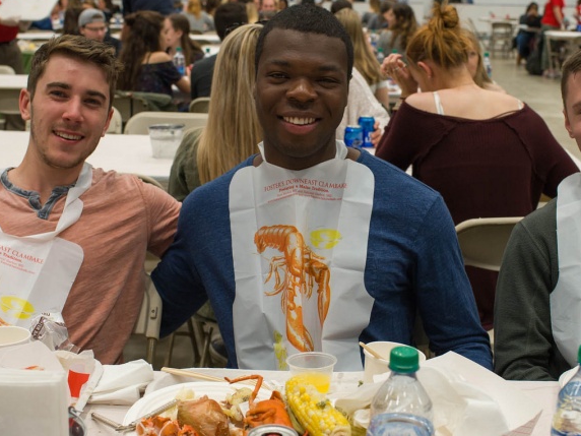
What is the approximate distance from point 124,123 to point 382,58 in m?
2.95

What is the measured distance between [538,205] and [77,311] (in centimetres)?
220

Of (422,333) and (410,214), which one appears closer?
(410,214)

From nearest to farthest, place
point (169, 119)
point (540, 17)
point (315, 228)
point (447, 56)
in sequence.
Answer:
1. point (315, 228)
2. point (447, 56)
3. point (169, 119)
4. point (540, 17)

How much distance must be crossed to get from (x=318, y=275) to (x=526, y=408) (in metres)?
0.61

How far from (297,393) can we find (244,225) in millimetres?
581

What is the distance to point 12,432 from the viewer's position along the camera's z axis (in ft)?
3.26

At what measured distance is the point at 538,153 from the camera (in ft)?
9.74

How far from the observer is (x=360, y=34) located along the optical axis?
5.20 m

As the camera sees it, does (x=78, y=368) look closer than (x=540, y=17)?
Yes

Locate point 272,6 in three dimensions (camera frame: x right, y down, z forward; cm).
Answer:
(-26, -308, 1150)

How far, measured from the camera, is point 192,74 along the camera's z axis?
527 centimetres

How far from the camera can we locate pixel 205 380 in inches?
60.2

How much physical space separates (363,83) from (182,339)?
176 centimetres

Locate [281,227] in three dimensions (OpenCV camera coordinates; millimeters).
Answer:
(-19, 20, 1770)

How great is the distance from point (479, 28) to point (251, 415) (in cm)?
1662

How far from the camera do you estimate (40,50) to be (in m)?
2.01

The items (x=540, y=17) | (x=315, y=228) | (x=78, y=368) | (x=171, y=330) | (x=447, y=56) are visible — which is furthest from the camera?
(x=540, y=17)

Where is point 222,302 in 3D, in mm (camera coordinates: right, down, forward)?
(-156, 195, 1840)

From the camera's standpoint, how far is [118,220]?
78.0 inches

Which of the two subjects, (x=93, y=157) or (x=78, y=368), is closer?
(x=78, y=368)

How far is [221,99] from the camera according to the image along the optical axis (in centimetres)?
267

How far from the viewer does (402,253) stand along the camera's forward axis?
1772 millimetres
